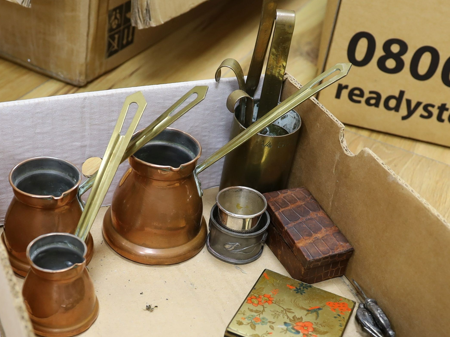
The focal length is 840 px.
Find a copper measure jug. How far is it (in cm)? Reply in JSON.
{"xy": [177, 188], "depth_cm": 64.7}
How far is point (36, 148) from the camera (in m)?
0.672
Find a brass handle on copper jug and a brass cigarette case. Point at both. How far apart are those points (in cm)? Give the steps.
Brass handle on copper jug: pixel (276, 115), depth ≈ 65.6 cm
Brass cigarette case: pixel (291, 321), depth ≈ 61.8 cm
Gap across the image ≈ 15.7 cm
Depth gap = 65.6 - 61.8 = 3.8 cm
Distance = √(gap across the image² + depth gap²) = √(15.7² + 3.8²) = 16.2 cm
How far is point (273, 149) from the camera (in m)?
0.692
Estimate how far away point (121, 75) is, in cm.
88.0
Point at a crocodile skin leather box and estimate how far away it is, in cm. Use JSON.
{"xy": [305, 237], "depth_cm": 66.8}
